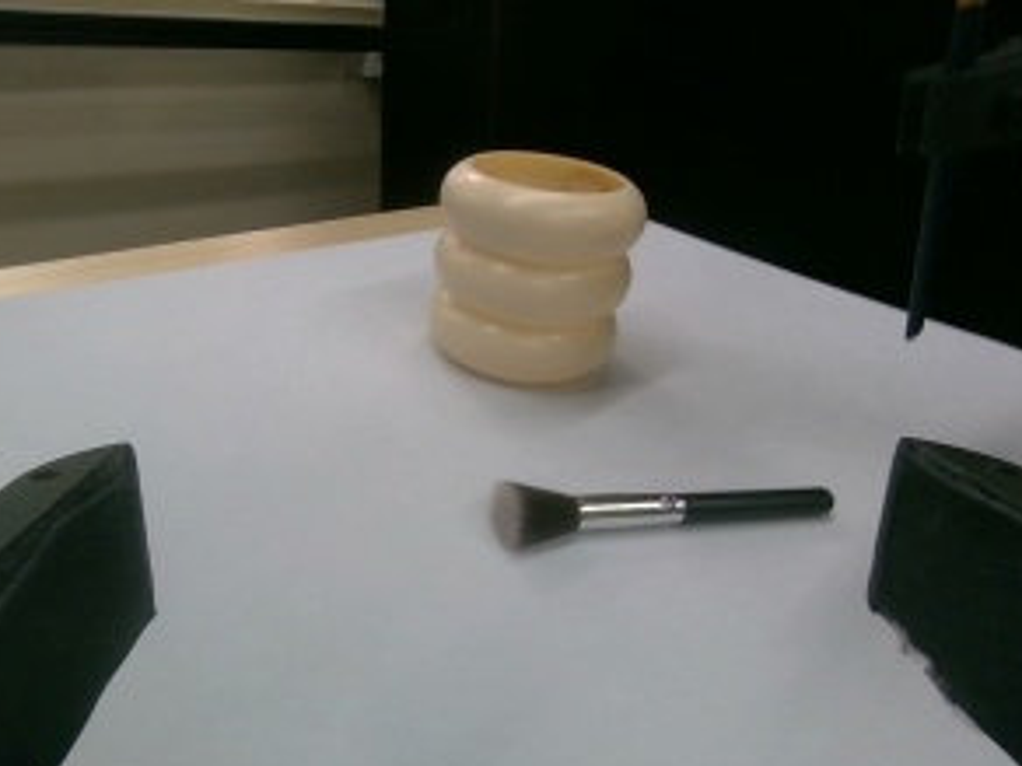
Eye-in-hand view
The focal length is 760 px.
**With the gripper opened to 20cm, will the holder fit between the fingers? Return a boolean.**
True

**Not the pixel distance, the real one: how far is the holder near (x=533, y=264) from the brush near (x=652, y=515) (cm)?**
About 13.2cm apart.

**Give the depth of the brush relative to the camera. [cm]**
Its depth is about 29.3cm.

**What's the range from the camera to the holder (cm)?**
About 35.4cm from the camera.

